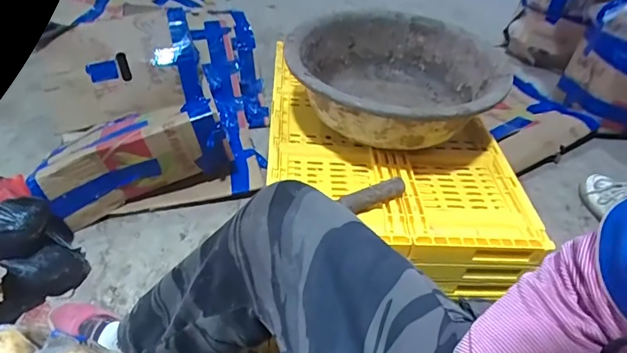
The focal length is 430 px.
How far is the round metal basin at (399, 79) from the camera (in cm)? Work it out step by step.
Edges: (289, 69), (513, 69)
Real size ≈ 37.2 cm
Apparent size = 513 - 289 = 224 px
Distance = focal length · real size / apparent size = 430 · 37.2 / 224 = 71.4 cm
